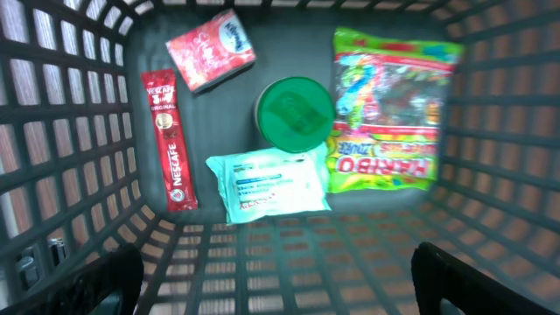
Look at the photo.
Prompt: Move the end effector until it points at the container near 294,106 — how far in each direction, sideways and vertical?
Response: right 1.2 cm, up 0.6 cm

Prompt: Looking down the gripper's axis, how far ahead of the tips is the container near 294,106?
Response: 16.3 cm

